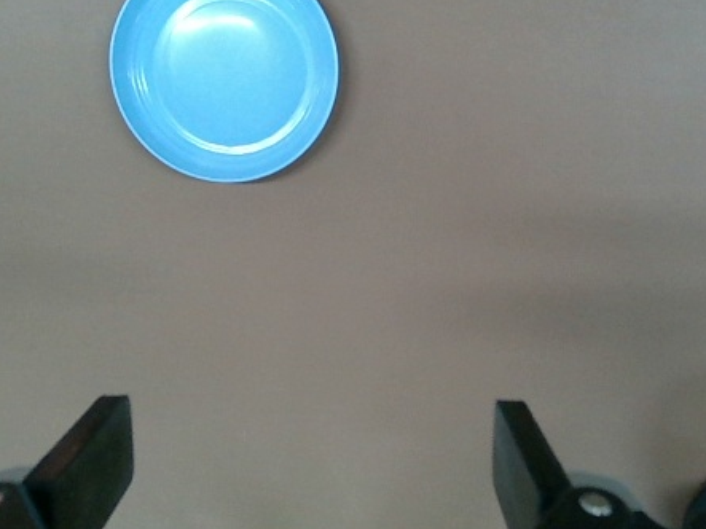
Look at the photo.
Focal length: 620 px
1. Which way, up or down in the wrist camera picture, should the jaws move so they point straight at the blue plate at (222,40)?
Shift up.
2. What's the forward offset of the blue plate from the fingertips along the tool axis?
15.8 in or so.
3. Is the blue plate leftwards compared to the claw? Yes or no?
Yes
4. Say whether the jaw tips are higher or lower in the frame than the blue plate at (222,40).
The jaw tips are lower in the frame.
